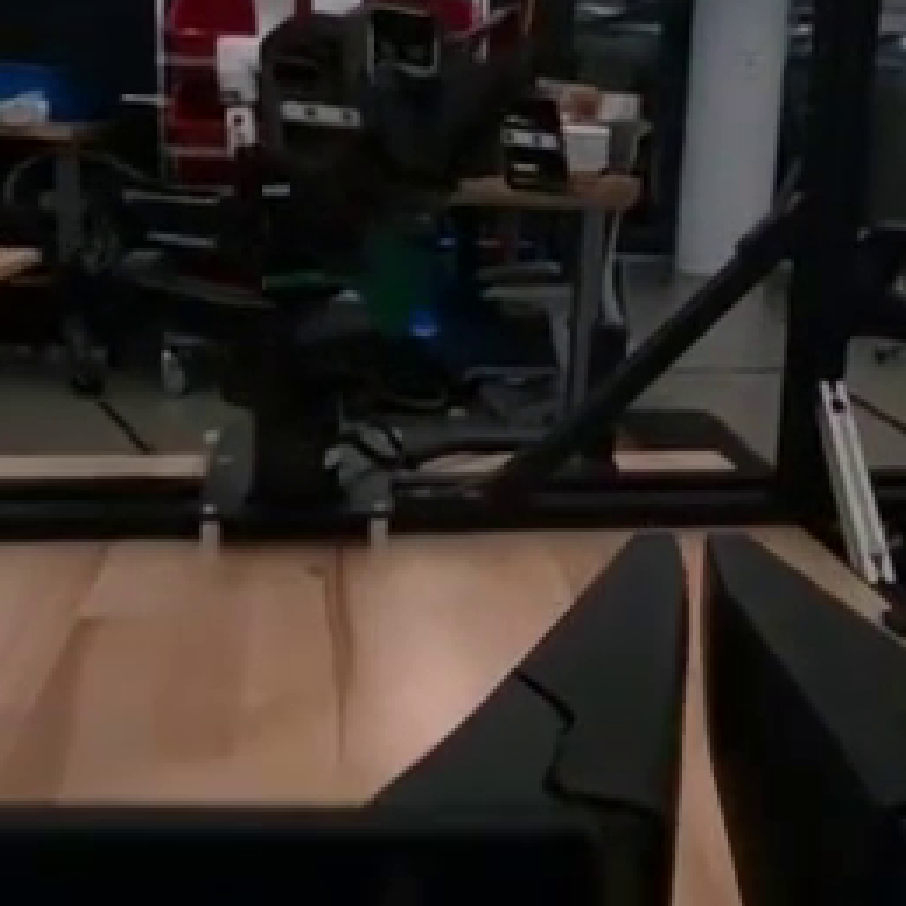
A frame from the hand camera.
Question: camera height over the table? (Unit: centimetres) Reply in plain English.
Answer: The camera is at 31.1 cm.

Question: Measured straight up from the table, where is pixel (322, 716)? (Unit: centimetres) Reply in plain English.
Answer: Its height is 0.0 cm.

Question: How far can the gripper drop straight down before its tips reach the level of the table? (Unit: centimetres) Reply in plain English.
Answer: The tips are 26.2 cm up.

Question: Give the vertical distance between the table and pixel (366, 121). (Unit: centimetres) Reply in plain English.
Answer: Its height is 27.4 cm.

